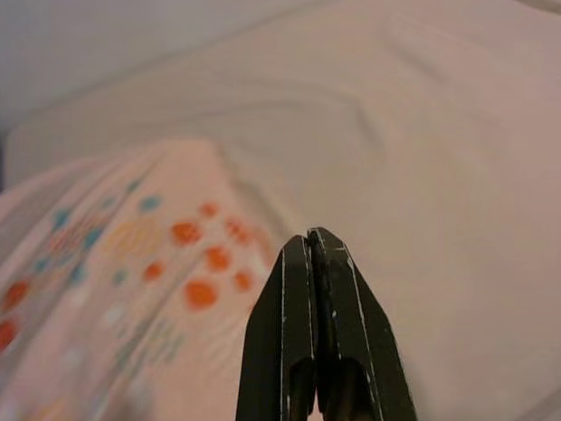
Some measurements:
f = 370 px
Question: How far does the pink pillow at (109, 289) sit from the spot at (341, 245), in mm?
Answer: 312 mm

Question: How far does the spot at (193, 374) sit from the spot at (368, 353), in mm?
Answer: 269 mm

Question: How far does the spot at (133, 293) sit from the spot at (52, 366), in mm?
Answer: 81 mm

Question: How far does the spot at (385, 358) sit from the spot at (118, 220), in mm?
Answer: 385 mm

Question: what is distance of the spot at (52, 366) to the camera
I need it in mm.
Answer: 300 mm

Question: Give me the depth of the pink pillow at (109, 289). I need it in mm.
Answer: 343 mm

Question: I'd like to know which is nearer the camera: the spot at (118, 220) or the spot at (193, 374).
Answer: The spot at (193, 374)

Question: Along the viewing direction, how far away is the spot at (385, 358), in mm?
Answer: 67 mm

